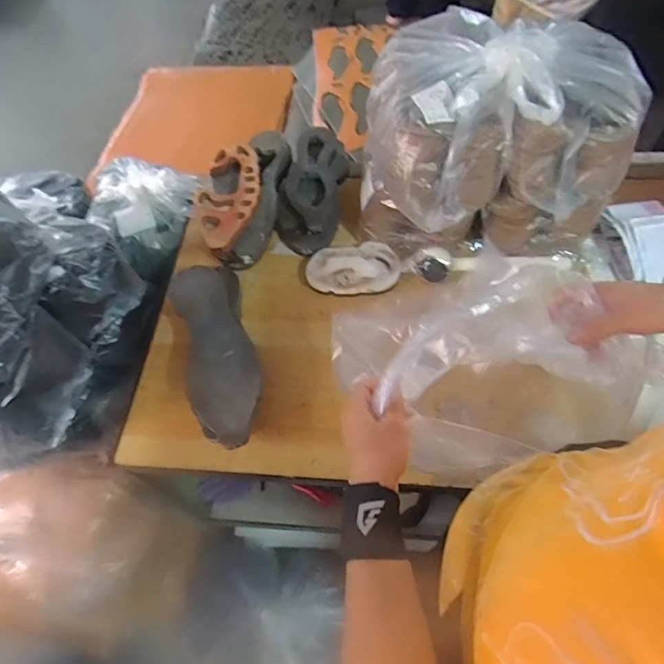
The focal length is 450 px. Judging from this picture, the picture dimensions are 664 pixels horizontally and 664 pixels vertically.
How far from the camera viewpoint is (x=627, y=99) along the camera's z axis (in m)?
0.682

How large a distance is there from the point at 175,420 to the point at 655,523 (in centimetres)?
61.0

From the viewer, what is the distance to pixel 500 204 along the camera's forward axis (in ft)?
2.410

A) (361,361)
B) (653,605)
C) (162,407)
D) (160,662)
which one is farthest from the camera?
(160,662)

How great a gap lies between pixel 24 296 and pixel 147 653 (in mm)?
892

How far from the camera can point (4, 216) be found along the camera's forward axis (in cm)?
58.1

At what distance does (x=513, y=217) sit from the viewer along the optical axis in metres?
0.747

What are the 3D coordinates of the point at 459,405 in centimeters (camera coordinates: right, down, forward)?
(19.2, 11.1, 68.8)

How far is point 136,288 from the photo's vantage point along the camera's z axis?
2.532 ft

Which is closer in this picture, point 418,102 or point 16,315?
point 16,315

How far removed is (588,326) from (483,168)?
13.26 inches

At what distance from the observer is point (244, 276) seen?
81.8 cm

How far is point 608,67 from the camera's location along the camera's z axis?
691 millimetres

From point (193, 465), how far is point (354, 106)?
1327mm

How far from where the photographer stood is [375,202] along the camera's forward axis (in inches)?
30.58

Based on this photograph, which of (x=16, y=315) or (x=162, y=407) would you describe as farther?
(x=162, y=407)

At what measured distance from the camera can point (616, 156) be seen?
26.04 inches

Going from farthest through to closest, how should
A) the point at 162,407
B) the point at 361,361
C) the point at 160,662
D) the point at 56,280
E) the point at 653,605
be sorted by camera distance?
the point at 160,662, the point at 162,407, the point at 56,280, the point at 361,361, the point at 653,605

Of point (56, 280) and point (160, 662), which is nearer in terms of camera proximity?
point (56, 280)

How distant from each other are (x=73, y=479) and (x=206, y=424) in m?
0.260

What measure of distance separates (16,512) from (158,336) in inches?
13.51

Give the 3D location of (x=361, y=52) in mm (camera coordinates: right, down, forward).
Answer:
(114, -1096, 1770)

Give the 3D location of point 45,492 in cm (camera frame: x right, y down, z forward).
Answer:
(-45.0, 25.2, 70.9)
